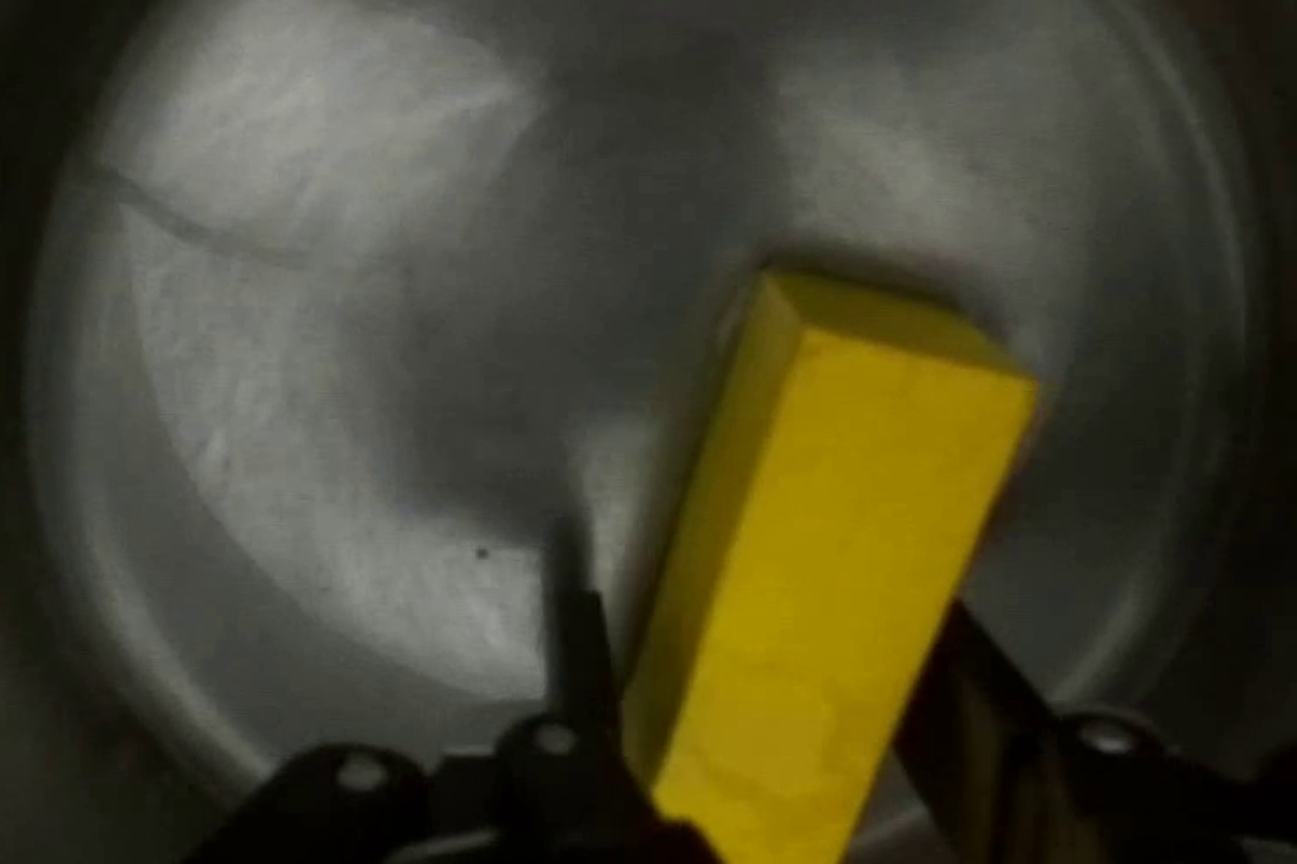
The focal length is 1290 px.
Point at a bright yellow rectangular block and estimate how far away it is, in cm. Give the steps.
Pixel: (838, 553)
Opposite edges: (668, 545), (928, 657)
Span in pixels = sqrt((928 - 668)^2 + (657 - 545)^2) = 283 px
Real span: about 3.4 cm
Depth = focal length * real span / span in pixels = 1290 * 3.4 / 283 = 15.5 cm
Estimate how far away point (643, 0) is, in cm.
14.4
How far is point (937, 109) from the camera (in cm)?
14.9
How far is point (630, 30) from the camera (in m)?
0.145
